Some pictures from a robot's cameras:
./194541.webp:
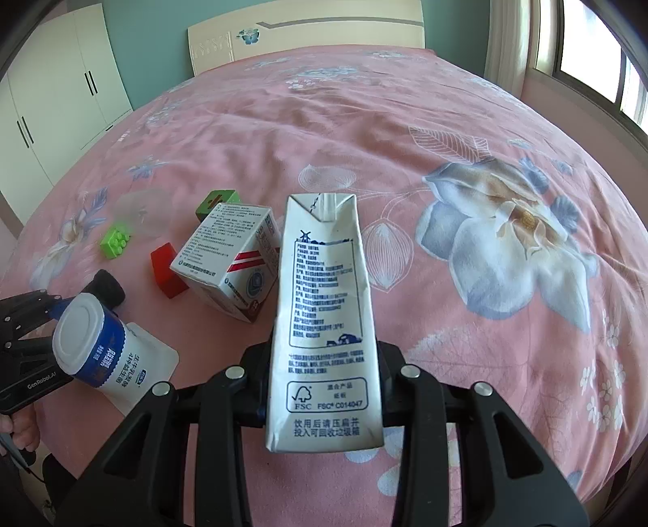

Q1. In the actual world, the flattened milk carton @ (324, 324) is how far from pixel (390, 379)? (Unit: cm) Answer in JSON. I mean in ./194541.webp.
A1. {"estimate_cm": 3.0}

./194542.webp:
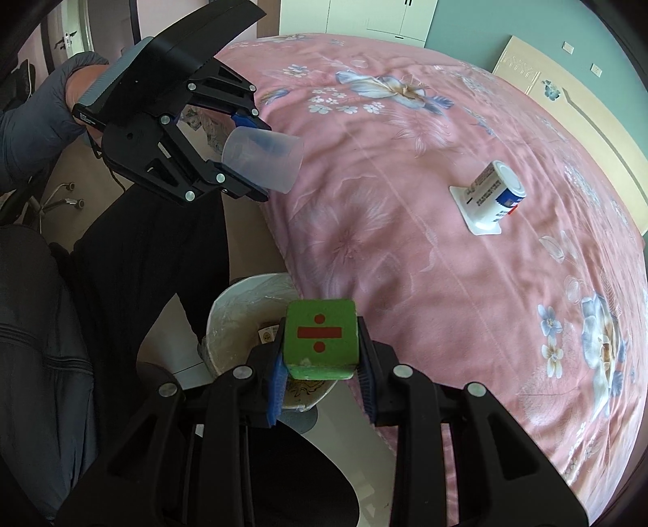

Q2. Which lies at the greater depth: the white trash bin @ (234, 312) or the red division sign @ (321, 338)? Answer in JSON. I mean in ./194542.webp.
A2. {"estimate": "white trash bin"}

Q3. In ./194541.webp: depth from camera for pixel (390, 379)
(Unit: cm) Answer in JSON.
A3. {"estimate_cm": 7.4}

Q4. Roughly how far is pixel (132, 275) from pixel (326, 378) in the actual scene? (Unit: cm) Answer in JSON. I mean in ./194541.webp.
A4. {"estimate_cm": 20.2}

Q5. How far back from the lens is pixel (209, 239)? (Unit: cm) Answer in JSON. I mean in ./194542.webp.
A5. {"estimate_cm": 41.3}

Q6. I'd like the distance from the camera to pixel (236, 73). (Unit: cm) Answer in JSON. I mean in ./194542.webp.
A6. {"estimate_cm": 16.2}

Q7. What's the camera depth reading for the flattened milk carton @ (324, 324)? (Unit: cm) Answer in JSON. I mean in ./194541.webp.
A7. {"estimate_cm": 8.7}

